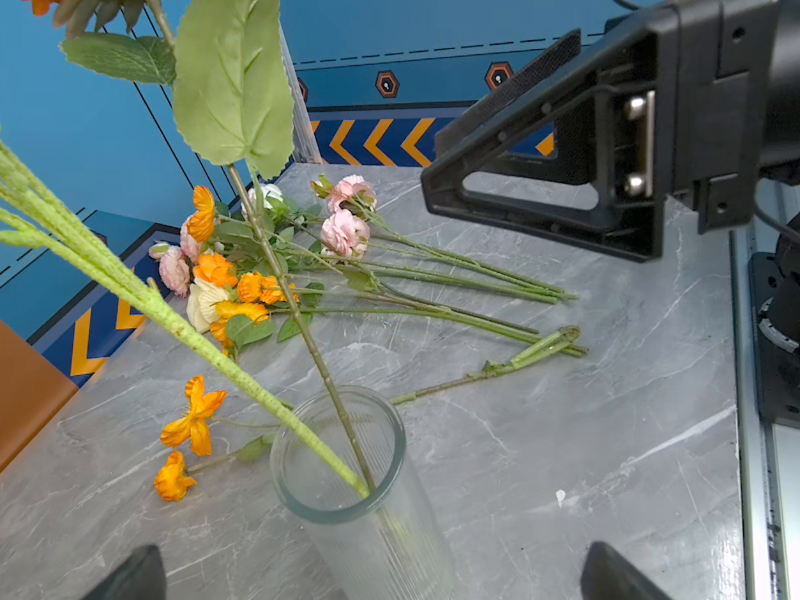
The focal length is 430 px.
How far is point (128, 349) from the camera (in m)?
0.61
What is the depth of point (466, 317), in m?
0.50
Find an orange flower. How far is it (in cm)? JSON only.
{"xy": [192, 427], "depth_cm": 43.1}
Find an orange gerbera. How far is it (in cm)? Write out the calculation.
Position in the image: (200, 225)
Edge pixels: (197, 240), (208, 190)
Size in pixels = sqrt((208 - 197)^2 + (240 - 190)^2) = 51 px
Real size: about 5.6 cm
Distance from the camera = focal length * real size / size in pixels = 430 * 5.6 / 51 = 47.2 cm
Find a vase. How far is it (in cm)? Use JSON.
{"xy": [379, 539], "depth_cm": 20.7}
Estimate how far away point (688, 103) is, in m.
0.13
